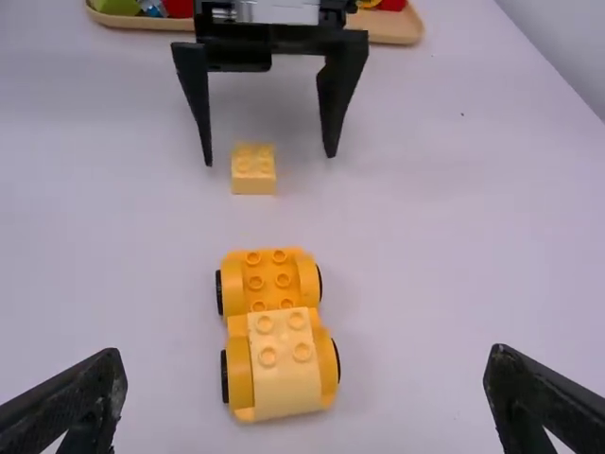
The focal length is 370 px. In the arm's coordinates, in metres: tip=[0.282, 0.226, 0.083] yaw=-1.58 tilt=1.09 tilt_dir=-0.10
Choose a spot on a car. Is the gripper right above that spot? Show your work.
Car: pixel (274, 280)
Where the gripper would land: (268, 434)
Error right in the image ≈ -0.003 m
Error up in the image ≈ 0.077 m
Image right, in the arm's axes = (cos(yaw), sin(yaw)) = (cos(-1.58), sin(-1.58)) = (-0.009, -1.000)
Image up, in the arm's axes = (-sin(yaw), cos(yaw)) = (1.000, -0.009)
Move = error right × image right + error up × image up = -0.003 × (-0.009, -1.000) + 0.077 × (1.000, -0.009) = (0.077, 0.002) m
Goal = tip + move = (0.282, 0.226) + (0.077, 0.002) = (0.359, 0.228) m
Length of the move = √(0.077² + 0.002²) = 0.077 m
Lined up (within 0.02 m)? 0.077 ≥ 0.02, so no
